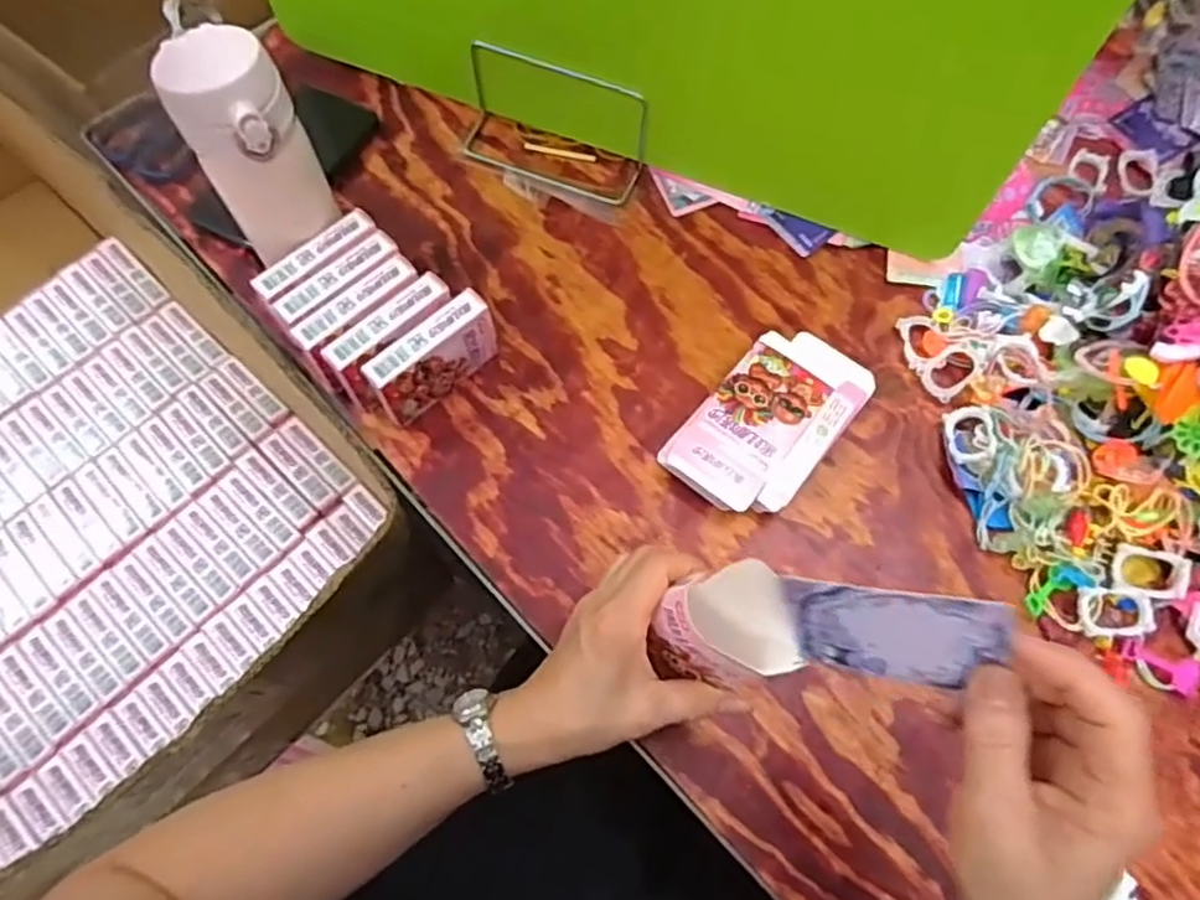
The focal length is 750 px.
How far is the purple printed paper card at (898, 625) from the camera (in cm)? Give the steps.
Edge pixels: (794, 623), (1012, 650)
Real span ~ 9.1 cm
Apparent span = sqrt((1012 - 794)**2 + (650 - 623)**2) = 220 px
Distance = focal length * real span / apparent span = 750 * 9.1 / 220 = 31.0 cm
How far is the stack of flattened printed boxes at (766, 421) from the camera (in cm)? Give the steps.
Edge pixels: (826, 343), (705, 500)
Real span ~ 14.2 cm
Apparent span = sqrt((826 - 705)**2 + (500 - 343)**2) = 198 px
Distance = focal length * real span / apparent span = 750 * 14.2 / 198 = 53.8 cm
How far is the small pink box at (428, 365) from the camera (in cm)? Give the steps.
Edge pixels: (377, 398), (491, 313)
Real span ~ 10.0 cm
Apparent span = sqrt((491 - 377)**2 + (398 - 313)**2) = 142 px
Distance = focal length * real span / apparent span = 750 * 10.0 / 142 = 52.8 cm
